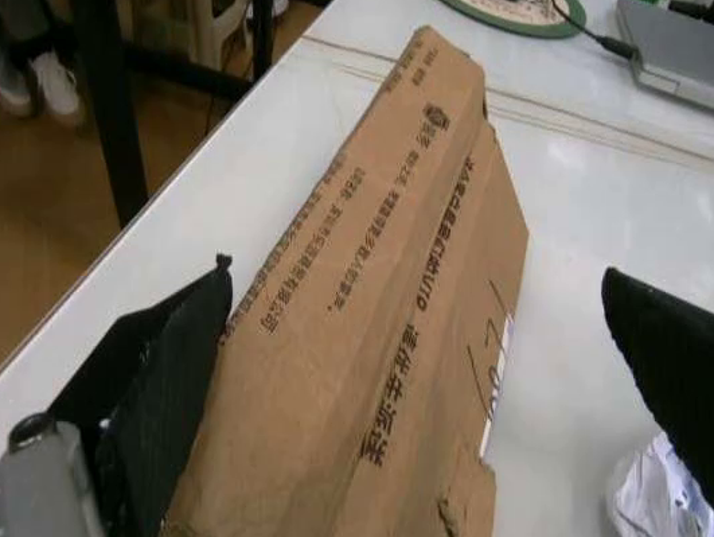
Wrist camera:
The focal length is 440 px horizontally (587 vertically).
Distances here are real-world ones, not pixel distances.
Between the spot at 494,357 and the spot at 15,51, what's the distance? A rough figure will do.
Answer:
179cm.
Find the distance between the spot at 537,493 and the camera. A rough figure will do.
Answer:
19cm.
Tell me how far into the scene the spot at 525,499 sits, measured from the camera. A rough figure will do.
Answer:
18cm.
